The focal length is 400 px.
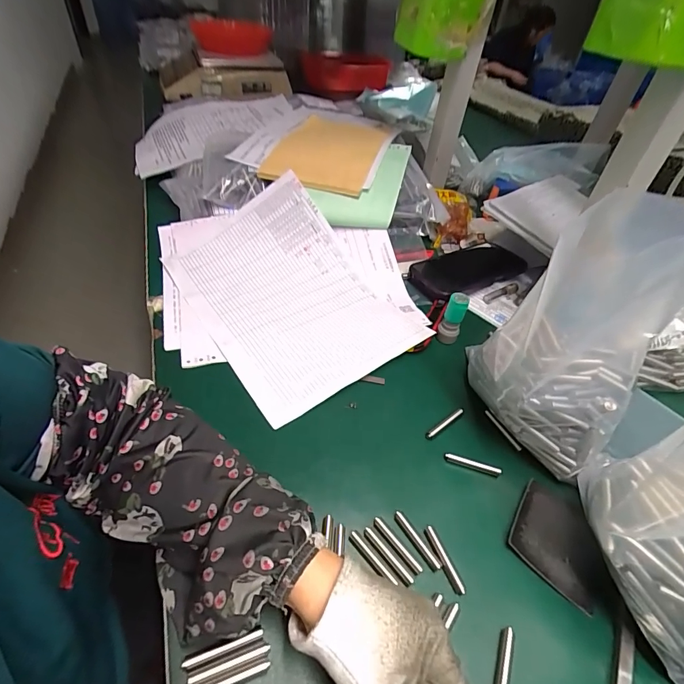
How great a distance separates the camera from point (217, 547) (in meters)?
0.232

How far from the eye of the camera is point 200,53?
1.089 meters

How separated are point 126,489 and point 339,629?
0.522 feet

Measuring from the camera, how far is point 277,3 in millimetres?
1341

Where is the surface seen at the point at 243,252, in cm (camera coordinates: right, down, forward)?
(-13.0, -11.8, 52.8)

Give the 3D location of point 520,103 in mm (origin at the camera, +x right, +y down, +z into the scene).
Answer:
(589, -787, 1323)

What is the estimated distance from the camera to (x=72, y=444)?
24.5cm

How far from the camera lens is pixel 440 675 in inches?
8.20

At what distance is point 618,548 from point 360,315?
32.2 cm

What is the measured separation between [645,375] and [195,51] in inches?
51.13

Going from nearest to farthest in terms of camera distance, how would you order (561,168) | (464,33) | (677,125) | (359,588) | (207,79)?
(359,588) → (677,125) → (464,33) → (561,168) → (207,79)

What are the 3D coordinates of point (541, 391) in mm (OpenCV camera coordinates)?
(159, 40, 320)

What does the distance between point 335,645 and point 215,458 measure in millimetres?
130

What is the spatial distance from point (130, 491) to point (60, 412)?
67 mm

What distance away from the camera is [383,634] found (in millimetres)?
210

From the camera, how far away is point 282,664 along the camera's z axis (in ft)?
0.817

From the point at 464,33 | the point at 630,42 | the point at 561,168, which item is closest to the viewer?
the point at 630,42

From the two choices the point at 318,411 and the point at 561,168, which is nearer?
the point at 318,411

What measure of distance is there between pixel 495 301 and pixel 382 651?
433 mm

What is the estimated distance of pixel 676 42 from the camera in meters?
0.253

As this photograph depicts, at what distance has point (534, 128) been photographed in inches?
41.96

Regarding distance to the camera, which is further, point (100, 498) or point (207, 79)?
point (207, 79)
